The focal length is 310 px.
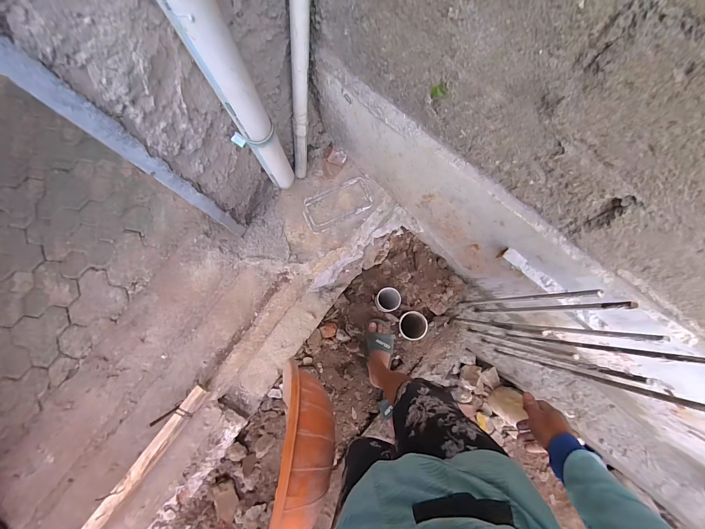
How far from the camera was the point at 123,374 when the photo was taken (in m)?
1.04

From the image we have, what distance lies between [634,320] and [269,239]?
107.8 cm

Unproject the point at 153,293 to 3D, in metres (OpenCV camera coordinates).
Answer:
(-0.688, 0.099, 1.059)

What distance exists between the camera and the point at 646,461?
4.032 ft

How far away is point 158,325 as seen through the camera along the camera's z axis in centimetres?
105.2

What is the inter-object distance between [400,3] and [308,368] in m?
1.17

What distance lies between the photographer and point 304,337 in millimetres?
1232

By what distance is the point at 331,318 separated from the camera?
130.6cm

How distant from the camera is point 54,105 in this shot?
415 millimetres

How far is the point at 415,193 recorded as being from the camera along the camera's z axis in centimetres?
100.3

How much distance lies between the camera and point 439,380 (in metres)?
1.28

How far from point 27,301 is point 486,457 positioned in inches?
59.31

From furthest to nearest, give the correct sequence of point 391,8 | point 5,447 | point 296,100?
point 5,447, point 296,100, point 391,8

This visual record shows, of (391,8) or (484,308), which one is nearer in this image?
(391,8)

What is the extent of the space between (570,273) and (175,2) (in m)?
0.92

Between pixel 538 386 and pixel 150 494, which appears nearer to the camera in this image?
pixel 150 494

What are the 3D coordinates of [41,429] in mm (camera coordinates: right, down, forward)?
(-1034, 551, 1020)

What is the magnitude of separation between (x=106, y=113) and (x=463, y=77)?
0.60 metres

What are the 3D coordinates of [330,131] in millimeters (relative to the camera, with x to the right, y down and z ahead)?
(-78, -469, 1081)

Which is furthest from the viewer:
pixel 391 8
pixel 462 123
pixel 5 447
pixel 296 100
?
pixel 5 447

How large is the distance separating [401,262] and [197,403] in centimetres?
94.1

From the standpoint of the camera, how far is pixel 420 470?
46.7cm
